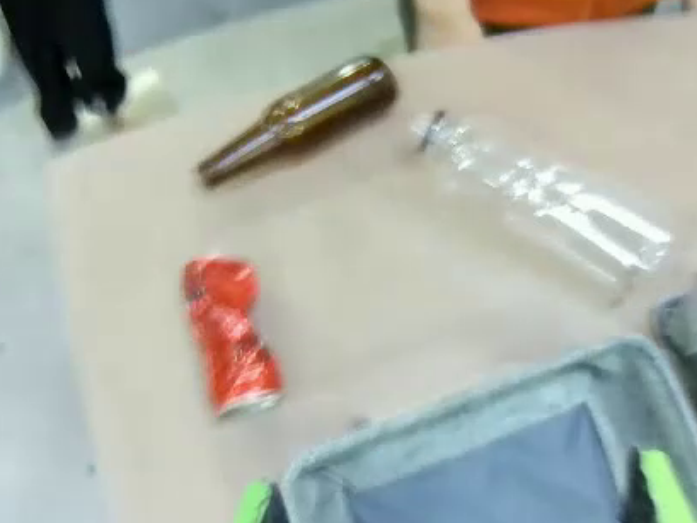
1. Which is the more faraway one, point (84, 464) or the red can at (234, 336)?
point (84, 464)
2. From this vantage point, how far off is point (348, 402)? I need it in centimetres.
roughly 46.3 centimetres
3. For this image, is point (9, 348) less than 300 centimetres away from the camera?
yes
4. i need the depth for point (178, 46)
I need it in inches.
roughly 68.1 inches
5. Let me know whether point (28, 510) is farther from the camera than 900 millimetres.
yes
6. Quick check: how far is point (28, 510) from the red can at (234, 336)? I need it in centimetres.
roughly 113.3 centimetres
